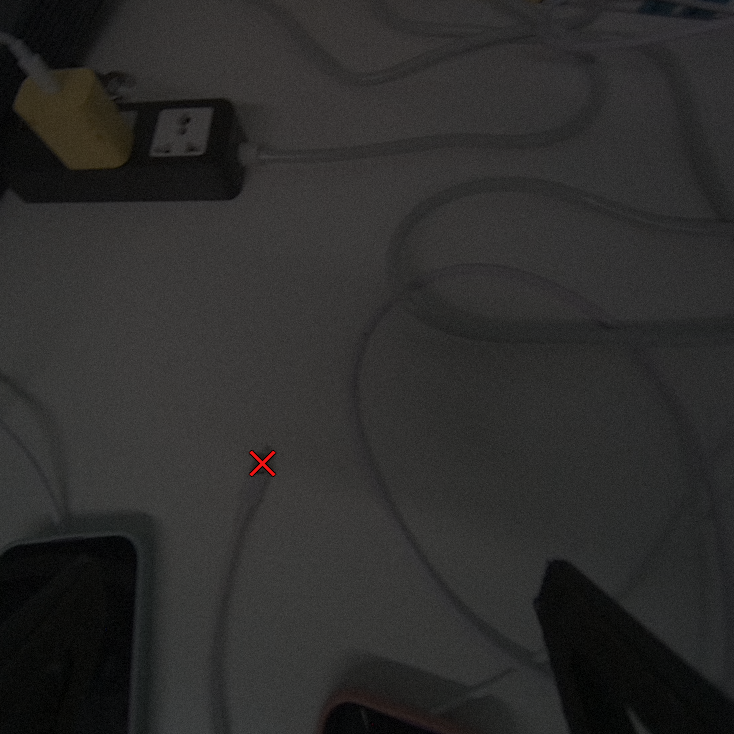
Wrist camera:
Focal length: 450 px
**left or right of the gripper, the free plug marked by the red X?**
left

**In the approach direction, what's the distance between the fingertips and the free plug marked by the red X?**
~10.8cm

